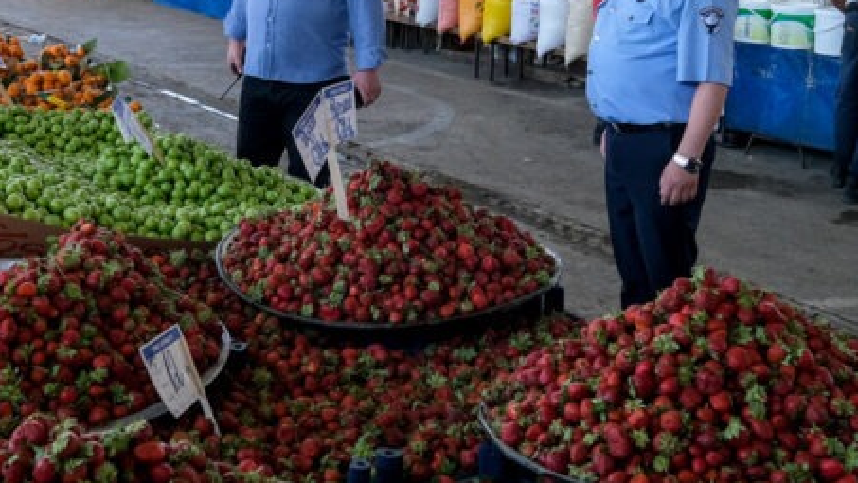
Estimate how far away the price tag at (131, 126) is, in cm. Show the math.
Edge pixels: (118, 95), (149, 157)
True size: about 23.8 cm
Apparent size = sqrt((149 - 118)^2 + (157 - 95)^2) = 69 px
Focal length: about 1320 px
Distance from the camera = focal length * true size / apparent size = 1320 * 23.8 / 69 = 455.3 cm
